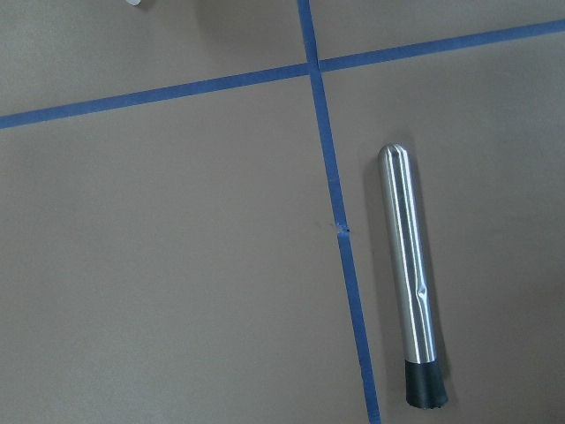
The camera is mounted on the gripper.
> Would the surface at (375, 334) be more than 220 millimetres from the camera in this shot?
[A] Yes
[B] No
A
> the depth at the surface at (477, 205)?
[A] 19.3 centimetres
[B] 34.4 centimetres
B
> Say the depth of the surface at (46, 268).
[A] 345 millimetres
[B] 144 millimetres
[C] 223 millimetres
A
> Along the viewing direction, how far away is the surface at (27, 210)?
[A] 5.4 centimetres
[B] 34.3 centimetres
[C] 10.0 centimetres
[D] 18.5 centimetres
B
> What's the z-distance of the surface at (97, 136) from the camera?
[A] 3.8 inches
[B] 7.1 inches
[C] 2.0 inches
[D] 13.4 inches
D
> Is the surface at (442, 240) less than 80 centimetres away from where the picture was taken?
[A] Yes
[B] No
A
